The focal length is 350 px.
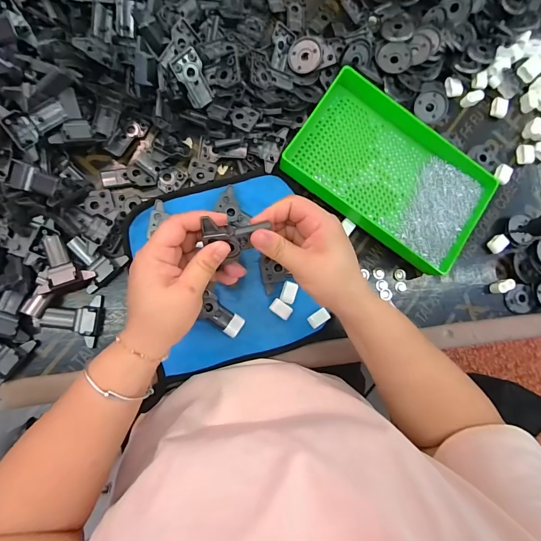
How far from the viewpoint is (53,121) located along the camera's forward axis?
36.5cm

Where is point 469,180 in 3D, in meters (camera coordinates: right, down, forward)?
(0.257, -0.115, 0.458)

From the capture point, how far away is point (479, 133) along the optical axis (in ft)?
1.639

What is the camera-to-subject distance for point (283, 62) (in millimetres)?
460

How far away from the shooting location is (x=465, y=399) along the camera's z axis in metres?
0.327

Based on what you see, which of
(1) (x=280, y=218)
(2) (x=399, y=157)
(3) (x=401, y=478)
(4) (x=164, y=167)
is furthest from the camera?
(2) (x=399, y=157)

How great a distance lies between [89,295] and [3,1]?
0.996 feet

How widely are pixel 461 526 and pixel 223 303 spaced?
0.961 ft

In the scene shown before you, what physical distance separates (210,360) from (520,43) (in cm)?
60.8

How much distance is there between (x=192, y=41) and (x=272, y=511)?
48.1 centimetres

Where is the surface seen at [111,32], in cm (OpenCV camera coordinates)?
(-17.5, -26.0, 38.4)

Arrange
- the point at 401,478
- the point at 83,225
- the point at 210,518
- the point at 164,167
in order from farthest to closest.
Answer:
the point at 164,167 → the point at 83,225 → the point at 401,478 → the point at 210,518

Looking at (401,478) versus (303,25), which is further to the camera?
(303,25)

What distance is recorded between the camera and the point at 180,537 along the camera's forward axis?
21.1 centimetres

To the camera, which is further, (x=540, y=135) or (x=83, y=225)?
(x=540, y=135)

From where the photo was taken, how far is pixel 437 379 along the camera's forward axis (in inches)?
13.04

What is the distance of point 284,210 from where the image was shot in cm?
30.6

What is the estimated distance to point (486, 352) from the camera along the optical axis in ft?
2.478

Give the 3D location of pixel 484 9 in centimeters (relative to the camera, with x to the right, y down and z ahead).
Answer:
(30.4, -37.0, 51.2)

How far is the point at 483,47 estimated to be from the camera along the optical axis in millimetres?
488

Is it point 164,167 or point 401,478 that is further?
point 164,167

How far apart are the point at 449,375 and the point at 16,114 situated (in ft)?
1.642

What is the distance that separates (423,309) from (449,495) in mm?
253
